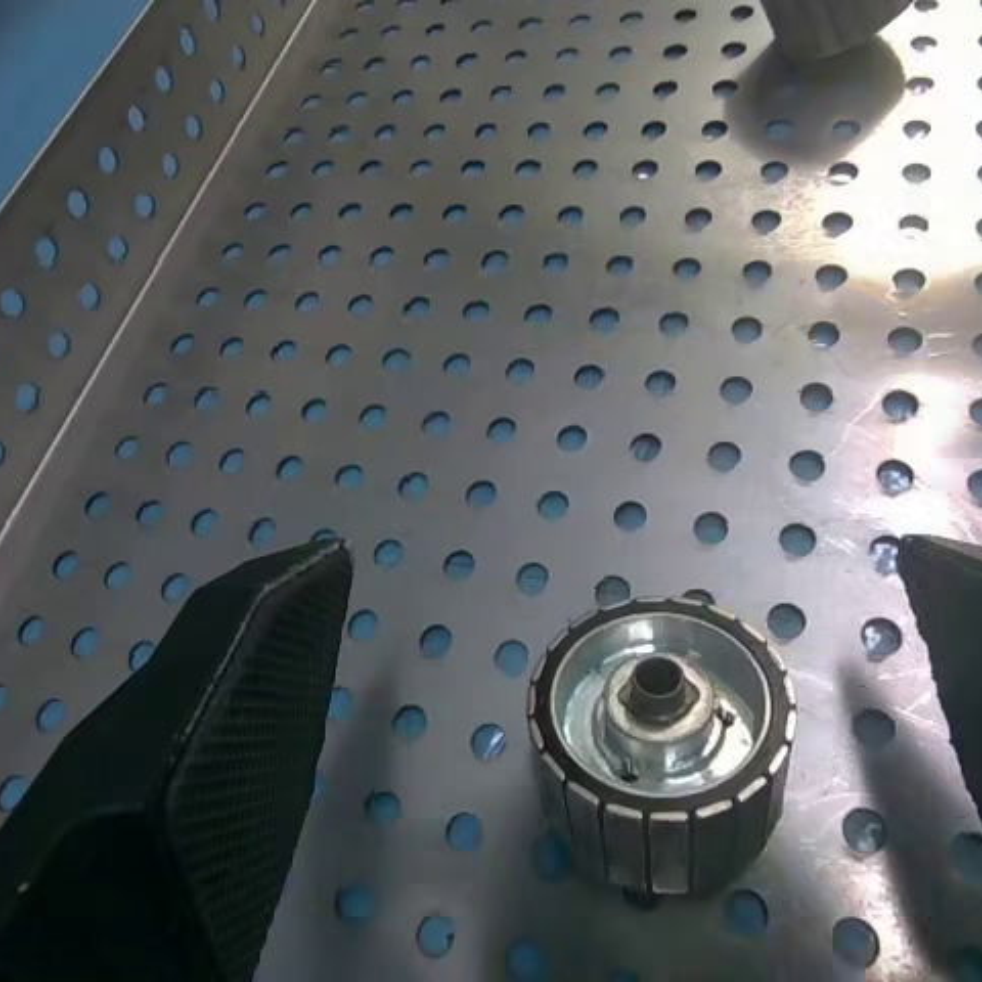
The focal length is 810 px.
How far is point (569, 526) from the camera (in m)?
0.150
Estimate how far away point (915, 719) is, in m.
0.122
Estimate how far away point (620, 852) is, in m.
0.108
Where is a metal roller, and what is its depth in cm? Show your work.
Location: (663, 706)
Endpoints: (661, 600), (661, 893)
Apparent size = 893 - 600 = 293 px
Physical size ~ 4.1 cm
Depth = focal length * physical size / apparent size = 810 * 4.1 / 293 = 11.3 cm
